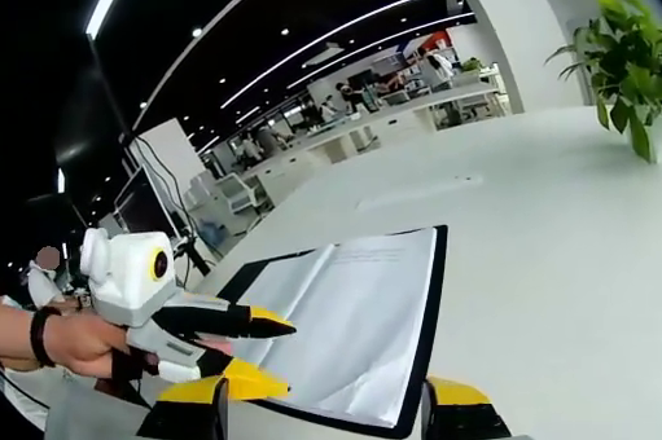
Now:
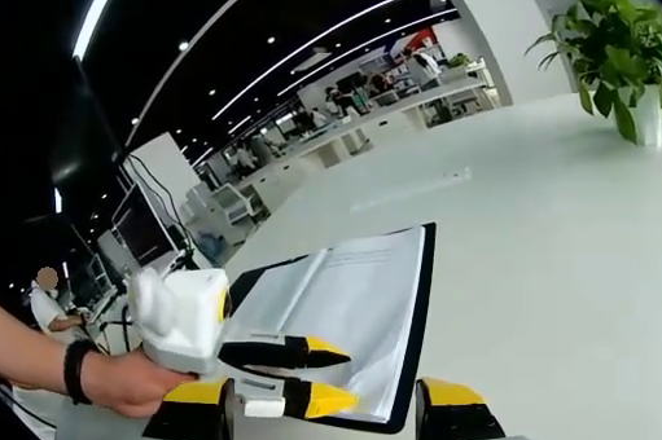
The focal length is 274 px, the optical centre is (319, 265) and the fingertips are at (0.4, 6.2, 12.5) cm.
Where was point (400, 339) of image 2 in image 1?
[410, 342]
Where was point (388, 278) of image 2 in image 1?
[398, 278]
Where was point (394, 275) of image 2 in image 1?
[404, 274]
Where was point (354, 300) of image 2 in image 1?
[363, 298]
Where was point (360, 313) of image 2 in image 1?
[369, 311]
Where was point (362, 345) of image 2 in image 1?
[370, 345]
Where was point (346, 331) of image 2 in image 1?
[354, 329]
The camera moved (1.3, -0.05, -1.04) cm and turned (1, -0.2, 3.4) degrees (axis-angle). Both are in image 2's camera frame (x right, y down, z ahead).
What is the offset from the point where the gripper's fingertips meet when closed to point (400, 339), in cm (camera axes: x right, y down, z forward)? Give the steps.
In image 1: (410, 342)
Lens distortion: too large to triangulate
Estimated depth ≈ 25.2 cm
Right of the camera ≈ 8.0 cm
Down from the camera ≈ 7.3 cm
Offset = (right, down, depth) − fingertips = (8.0, 7.3, 25.2) − (0.4, 6.2, 12.5) = (7.6, 1.1, 12.7) cm
Would closing now pinch that exact spot? no
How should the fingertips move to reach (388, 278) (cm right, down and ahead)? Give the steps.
In image 1: (398, 278)
Lens distortion: too large to triangulate
Estimated depth ≈ 34.5 cm
Right of the camera ≈ 8.9 cm
Down from the camera ≈ 1.8 cm
Offset = (right, down, depth) − fingertips = (8.9, 1.8, 34.5) − (0.4, 6.2, 12.5) = (8.5, -4.4, 22.0) cm
Would closing now pinch that exact spot? no
